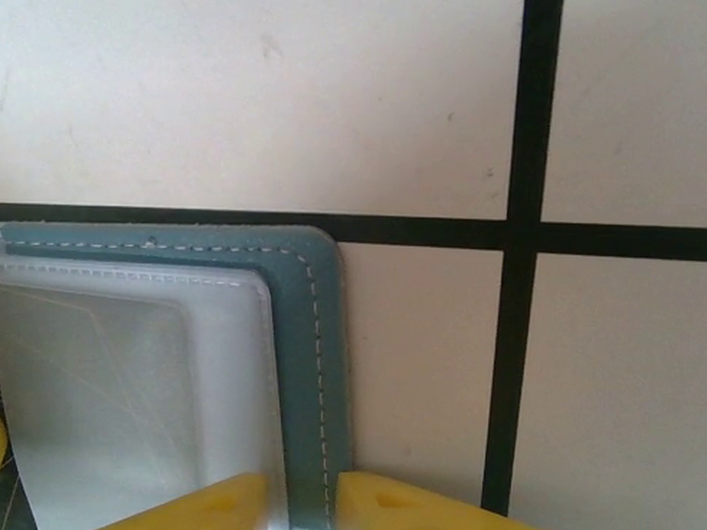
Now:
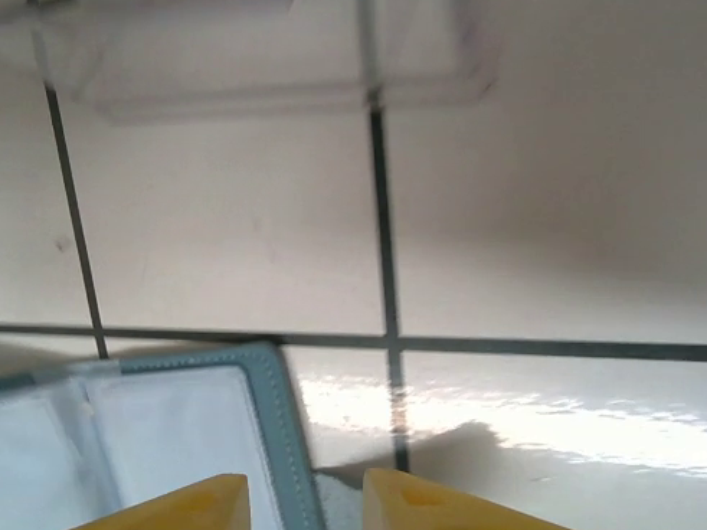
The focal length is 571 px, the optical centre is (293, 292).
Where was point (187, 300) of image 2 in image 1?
[91, 146]
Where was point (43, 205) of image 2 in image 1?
out of view
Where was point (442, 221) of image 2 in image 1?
out of view
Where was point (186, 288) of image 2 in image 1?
[87, 122]
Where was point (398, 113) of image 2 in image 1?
out of view
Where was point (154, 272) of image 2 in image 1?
[24, 90]
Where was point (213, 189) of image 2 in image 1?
out of view
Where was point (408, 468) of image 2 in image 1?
[509, 473]
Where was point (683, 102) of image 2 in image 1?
out of view
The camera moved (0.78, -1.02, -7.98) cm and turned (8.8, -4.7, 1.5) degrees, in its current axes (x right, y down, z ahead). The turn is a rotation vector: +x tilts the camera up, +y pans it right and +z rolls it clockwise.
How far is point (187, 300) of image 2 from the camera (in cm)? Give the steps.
Match in image 1: (91, 146)
Lens distortion: small
With the camera's turn undone = (91, 146) rotated by (-8.8, 4.7, -1.5) degrees = (144, 243)
Parallax in y = 243 - 300 = -57 px
Pixels from centre = 243 - 292 = -49 px
Depth = (focal length * move down - pixels from centre * move ahead) / parallax = (571 * (-1.02) - (-49) * (-7.98)) / (-57) = (-582.42 - 391.02) / (-57) = -973.44 / (-57) = 17.1 cm
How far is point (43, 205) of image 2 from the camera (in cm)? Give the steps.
Match in image 1: out of view, so can't triangulate
Depth ~ 18.4 cm
